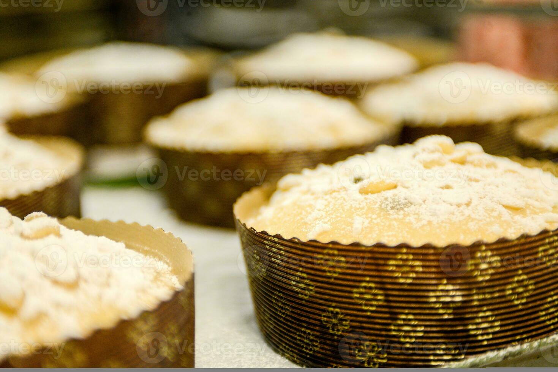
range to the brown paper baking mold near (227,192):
602 millimetres.
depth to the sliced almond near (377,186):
450 millimetres.
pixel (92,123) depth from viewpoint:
785 millimetres.
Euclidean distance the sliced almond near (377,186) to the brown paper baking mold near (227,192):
172 millimetres.
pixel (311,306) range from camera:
427 millimetres.
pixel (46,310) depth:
375 millimetres.
